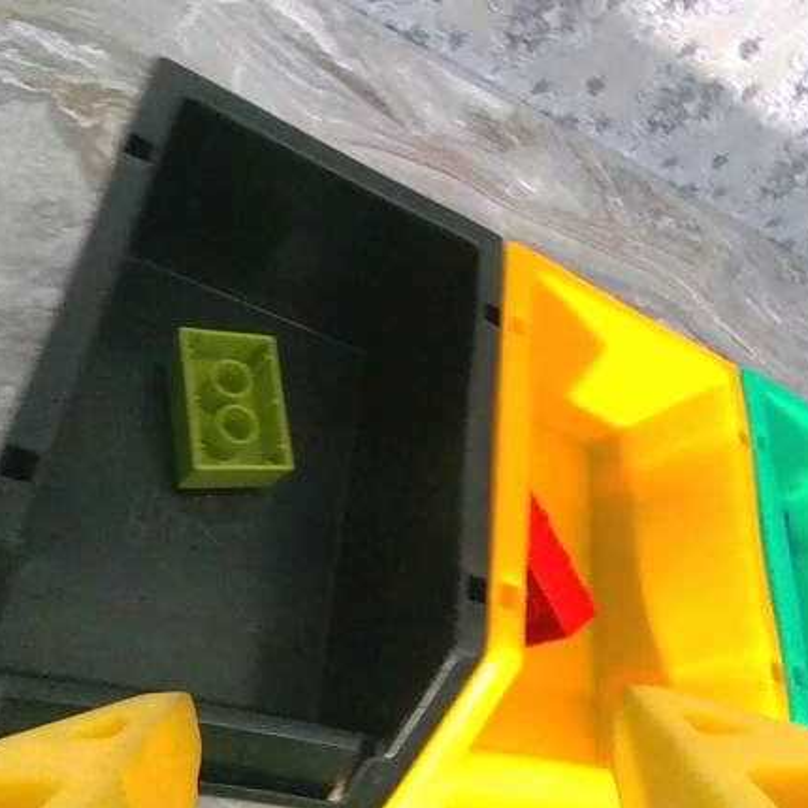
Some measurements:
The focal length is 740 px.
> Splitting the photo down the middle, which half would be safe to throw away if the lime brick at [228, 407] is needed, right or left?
Right.
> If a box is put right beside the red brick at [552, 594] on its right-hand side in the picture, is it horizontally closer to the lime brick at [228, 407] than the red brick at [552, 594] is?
No.
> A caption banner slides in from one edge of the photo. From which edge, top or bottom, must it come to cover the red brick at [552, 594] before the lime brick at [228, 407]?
Bottom.
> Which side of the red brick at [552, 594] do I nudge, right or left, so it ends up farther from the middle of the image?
Left.
